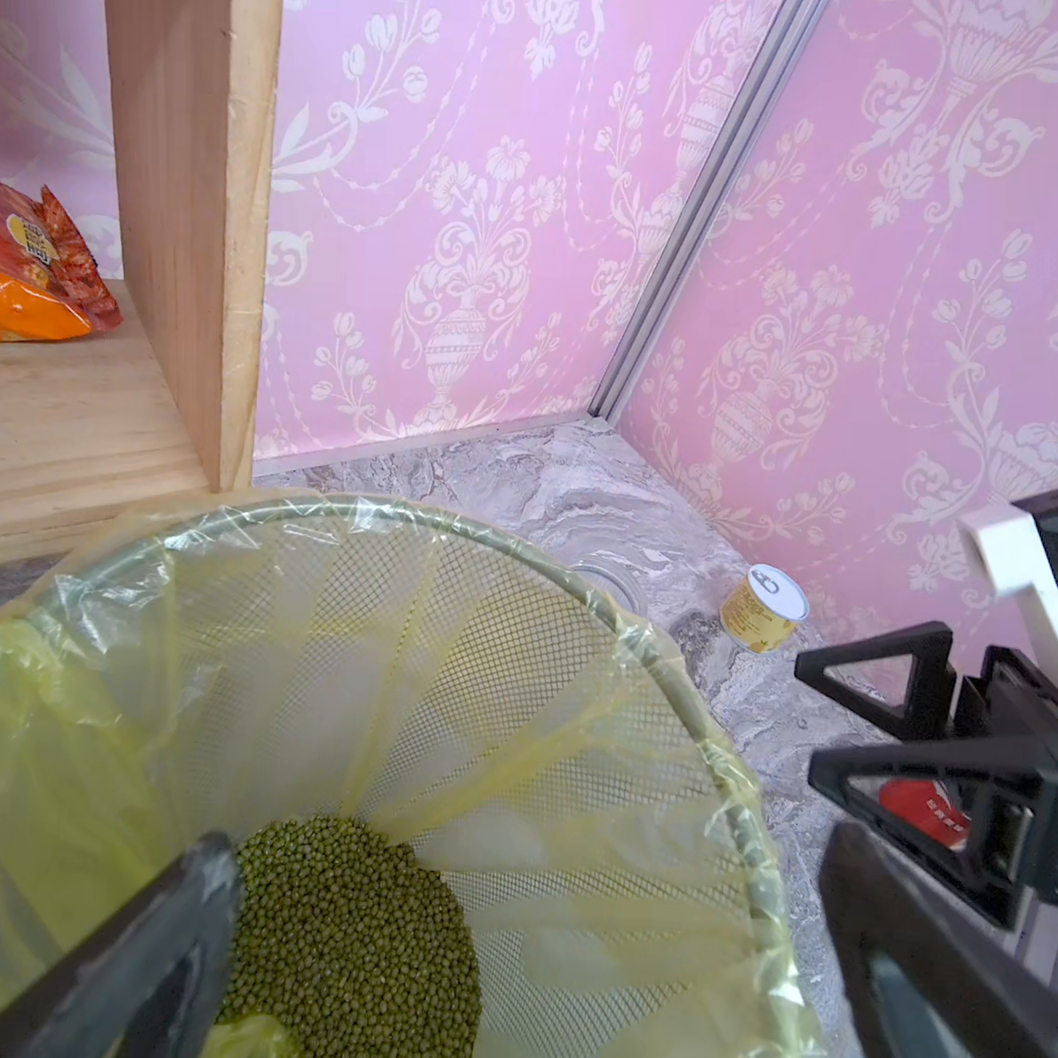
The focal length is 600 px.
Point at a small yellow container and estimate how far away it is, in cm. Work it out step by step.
Pixel: (766, 609)
Opposite edges: (736, 640), (790, 578)
Size in pixels = √((790 − 736)² + (640 − 578)²) = 82 px
Real size ≈ 9.2 cm
Depth = focal length × real size ÷ size in pixels = 600 × 9.2 ÷ 82 = 67.3 cm
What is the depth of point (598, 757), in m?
0.245
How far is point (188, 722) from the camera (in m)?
0.231
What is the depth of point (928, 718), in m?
0.317
